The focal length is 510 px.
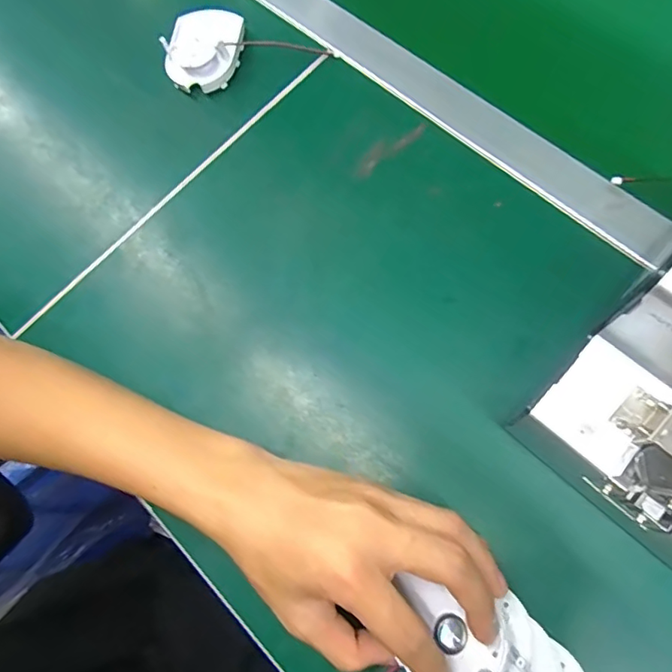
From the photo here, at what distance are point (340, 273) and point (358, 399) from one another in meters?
0.094

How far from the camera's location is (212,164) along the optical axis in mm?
413

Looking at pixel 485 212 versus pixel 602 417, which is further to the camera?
pixel 485 212

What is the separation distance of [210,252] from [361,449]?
0.188 metres

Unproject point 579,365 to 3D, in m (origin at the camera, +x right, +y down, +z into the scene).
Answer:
(0.122, 0.015, 0.251)

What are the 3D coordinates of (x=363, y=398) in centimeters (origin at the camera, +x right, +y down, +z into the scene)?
(1.9, 4.2, 34.4)

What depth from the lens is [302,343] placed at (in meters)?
0.362

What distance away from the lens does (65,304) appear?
39.6 centimetres

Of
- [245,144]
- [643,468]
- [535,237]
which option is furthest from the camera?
[245,144]

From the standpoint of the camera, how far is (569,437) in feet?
0.800

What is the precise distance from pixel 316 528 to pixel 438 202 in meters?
0.249

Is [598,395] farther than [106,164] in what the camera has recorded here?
No

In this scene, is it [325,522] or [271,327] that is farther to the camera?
[271,327]

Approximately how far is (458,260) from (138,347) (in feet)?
0.799

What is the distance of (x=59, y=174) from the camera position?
0.432 meters

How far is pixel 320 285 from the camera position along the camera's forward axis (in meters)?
0.371

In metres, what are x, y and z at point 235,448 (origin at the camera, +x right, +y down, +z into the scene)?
(-0.059, 0.066, 0.300)

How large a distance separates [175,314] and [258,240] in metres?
0.083

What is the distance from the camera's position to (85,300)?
395 mm

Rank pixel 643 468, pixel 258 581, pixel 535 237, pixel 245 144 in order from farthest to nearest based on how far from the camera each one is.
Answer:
1. pixel 245 144
2. pixel 535 237
3. pixel 258 581
4. pixel 643 468

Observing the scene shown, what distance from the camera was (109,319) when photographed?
1.269 feet

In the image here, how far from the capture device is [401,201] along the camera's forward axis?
0.382 metres

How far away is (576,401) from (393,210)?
0.199 m
